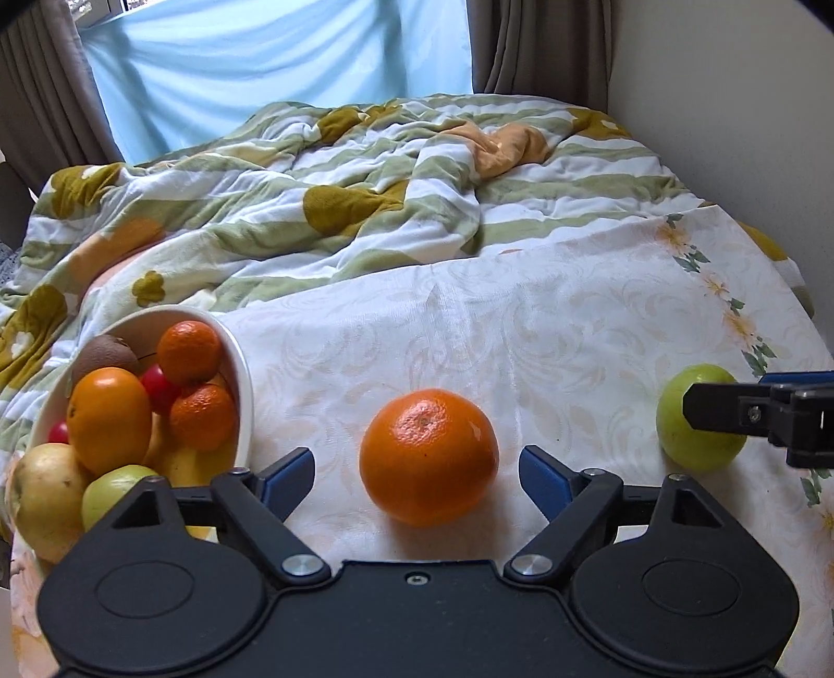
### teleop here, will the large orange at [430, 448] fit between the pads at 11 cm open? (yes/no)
yes

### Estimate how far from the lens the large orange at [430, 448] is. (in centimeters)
13.3 cm

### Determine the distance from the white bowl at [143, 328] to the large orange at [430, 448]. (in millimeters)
206 mm

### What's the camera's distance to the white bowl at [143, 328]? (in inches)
8.2 in

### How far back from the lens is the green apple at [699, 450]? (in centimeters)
13.6 cm

